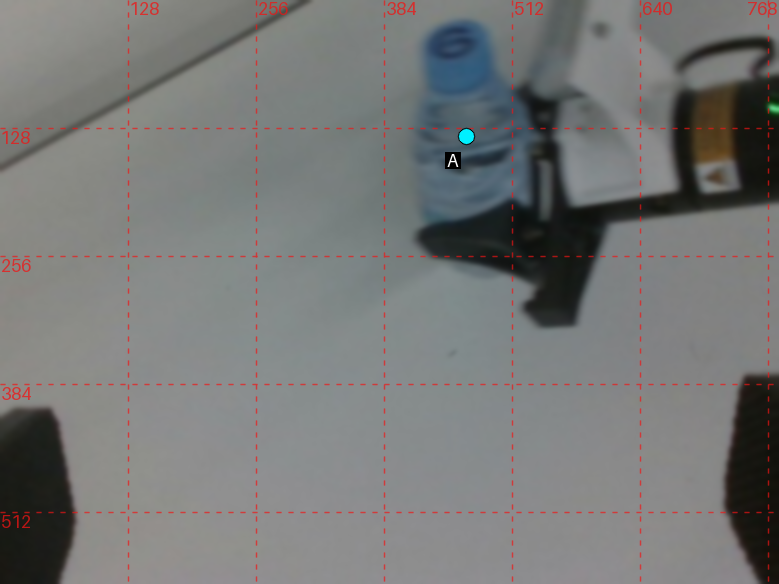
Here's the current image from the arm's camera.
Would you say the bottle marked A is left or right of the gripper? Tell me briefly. The answer is right.
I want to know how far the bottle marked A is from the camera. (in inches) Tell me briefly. Roughly 15.0 in.
